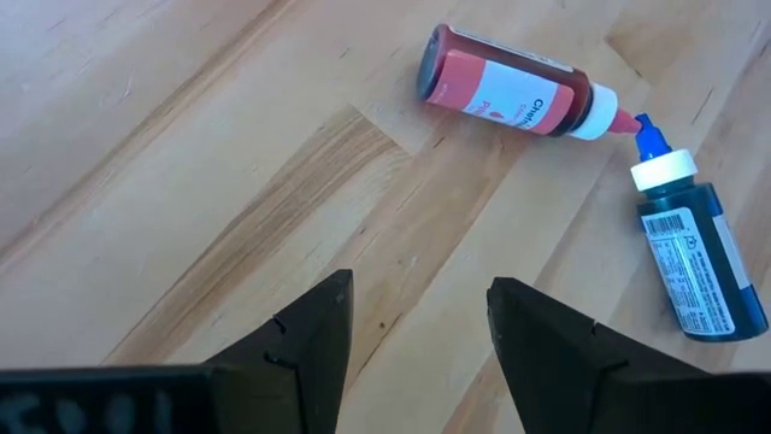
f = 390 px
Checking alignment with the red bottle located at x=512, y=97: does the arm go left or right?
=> right
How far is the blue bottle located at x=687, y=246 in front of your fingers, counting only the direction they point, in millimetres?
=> 80 millimetres
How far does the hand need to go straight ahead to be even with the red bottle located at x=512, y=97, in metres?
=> 0.089 metres
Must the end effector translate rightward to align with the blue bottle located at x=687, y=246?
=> yes
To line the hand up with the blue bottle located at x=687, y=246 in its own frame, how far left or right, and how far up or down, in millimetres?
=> right: 138 millimetres and down: 22 millimetres
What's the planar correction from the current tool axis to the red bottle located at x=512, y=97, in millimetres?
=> right: 46 millimetres and up: 48 millimetres
